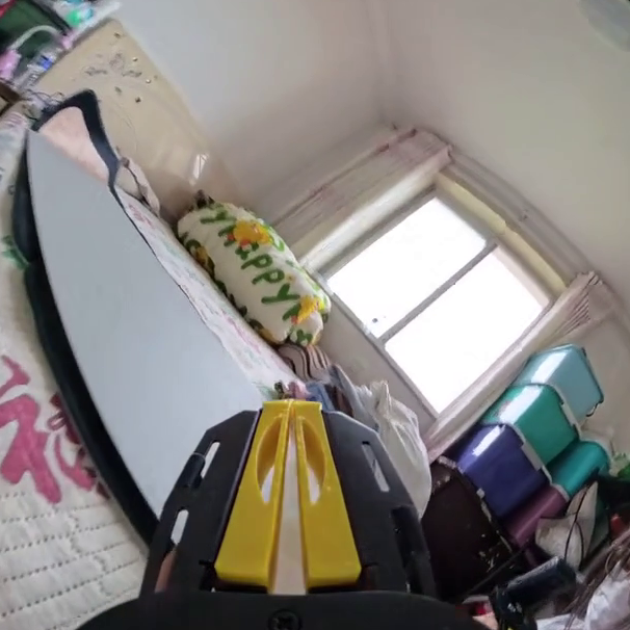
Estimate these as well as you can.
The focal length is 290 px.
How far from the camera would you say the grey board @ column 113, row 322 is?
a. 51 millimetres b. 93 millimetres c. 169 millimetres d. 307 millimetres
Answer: d. 307 millimetres
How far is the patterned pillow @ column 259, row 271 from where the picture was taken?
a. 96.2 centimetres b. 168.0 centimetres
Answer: b. 168.0 centimetres
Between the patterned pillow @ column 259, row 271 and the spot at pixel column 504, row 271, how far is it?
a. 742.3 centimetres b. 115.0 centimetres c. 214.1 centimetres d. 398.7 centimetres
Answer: c. 214.1 centimetres
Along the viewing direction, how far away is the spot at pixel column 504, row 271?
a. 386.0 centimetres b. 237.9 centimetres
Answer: b. 237.9 centimetres
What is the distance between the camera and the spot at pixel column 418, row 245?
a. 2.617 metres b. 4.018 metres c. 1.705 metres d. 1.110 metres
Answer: a. 2.617 metres
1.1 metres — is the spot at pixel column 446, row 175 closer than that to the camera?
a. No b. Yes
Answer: a. No
